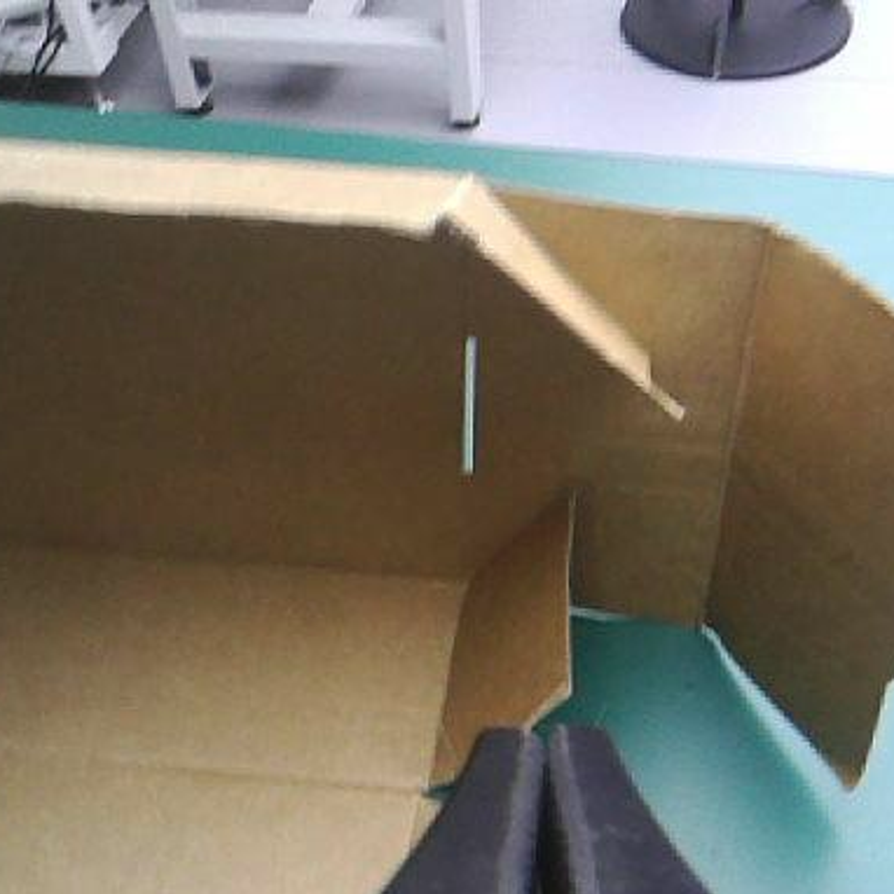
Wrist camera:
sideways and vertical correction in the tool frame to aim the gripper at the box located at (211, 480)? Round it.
The gripper should go 0.12 metres to the left and 0.07 metres down.
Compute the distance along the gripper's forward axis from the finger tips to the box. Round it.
0.31 metres or so.
